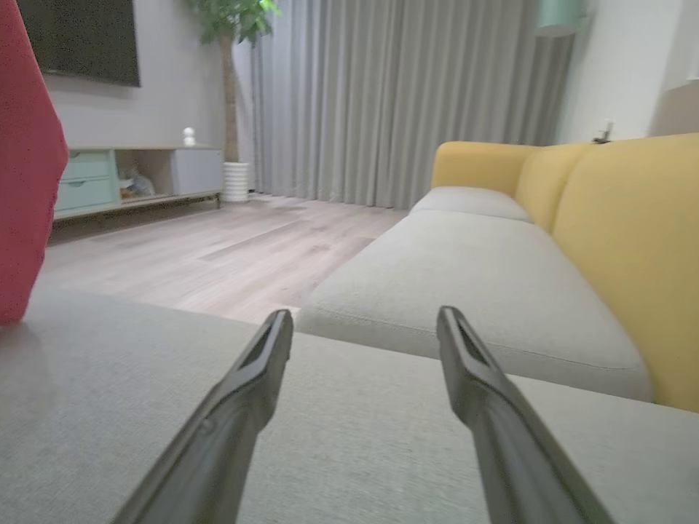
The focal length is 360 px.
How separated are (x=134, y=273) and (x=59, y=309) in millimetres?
1308

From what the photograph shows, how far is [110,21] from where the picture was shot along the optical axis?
90.56 inches

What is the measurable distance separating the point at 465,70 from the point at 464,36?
26.1 cm

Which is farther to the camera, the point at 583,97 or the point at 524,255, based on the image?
the point at 583,97

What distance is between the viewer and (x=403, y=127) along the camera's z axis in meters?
3.524

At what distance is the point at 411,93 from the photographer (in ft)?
11.240

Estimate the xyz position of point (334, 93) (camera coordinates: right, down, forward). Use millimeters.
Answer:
(-143, -1639, 3641)

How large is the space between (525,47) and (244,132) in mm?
2728

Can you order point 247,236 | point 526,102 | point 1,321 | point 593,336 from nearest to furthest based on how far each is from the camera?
point 1,321 < point 593,336 < point 247,236 < point 526,102

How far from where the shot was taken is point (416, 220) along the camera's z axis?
1238 mm

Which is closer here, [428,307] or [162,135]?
[428,307]

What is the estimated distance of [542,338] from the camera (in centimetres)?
52.0

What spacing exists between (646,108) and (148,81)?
304.4 cm

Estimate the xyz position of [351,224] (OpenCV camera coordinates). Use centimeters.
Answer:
(1.6, -29.1, 285.3)

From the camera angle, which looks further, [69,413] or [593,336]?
[593,336]

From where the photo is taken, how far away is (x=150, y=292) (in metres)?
1.442

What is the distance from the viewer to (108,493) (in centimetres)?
20.8

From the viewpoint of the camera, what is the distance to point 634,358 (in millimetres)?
502

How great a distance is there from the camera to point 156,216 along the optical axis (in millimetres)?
2740

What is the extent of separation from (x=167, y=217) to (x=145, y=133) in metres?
0.647

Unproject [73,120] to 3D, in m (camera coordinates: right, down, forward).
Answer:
(-1.689, -0.868, 2.270)

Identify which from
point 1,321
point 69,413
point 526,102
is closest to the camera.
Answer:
point 69,413

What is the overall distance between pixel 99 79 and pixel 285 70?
6.156 ft
